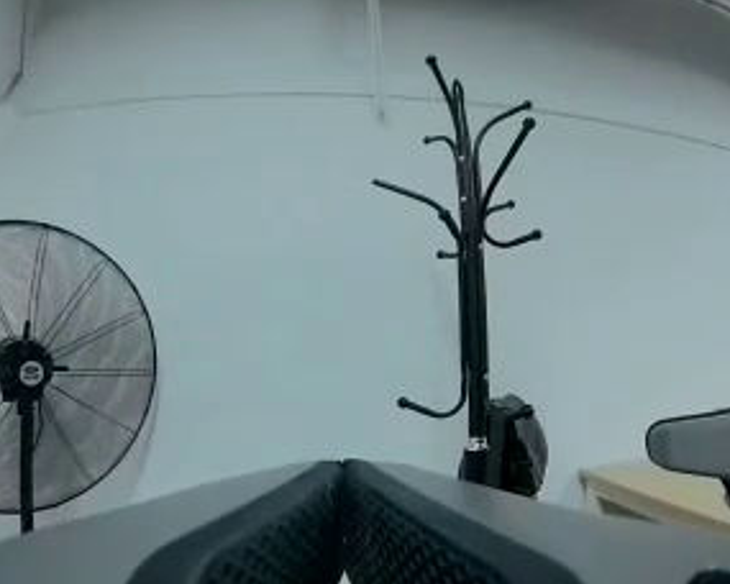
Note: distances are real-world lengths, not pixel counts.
dist point x=375, y=554 to point x=500, y=426: 0.66 m
camera-to-point x=375, y=554 distance: 0.09 m
point x=516, y=277 camera distance: 1.42 m
closest to lens, point x=73, y=134 or point x=121, y=370: point x=121, y=370
